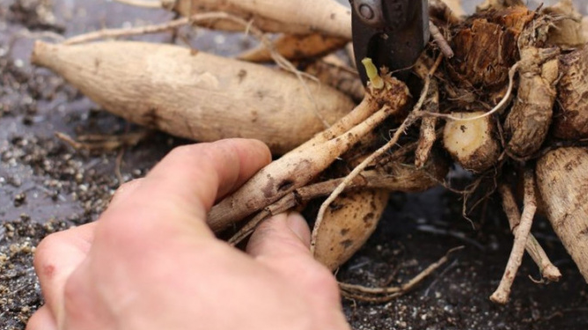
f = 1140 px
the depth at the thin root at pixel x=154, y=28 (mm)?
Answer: 389 mm
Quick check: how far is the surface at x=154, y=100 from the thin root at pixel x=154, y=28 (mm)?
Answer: 30 mm
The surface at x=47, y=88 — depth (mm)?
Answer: 415 mm
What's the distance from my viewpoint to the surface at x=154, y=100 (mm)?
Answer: 371 mm
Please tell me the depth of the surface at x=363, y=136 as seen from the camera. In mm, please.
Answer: 348 mm
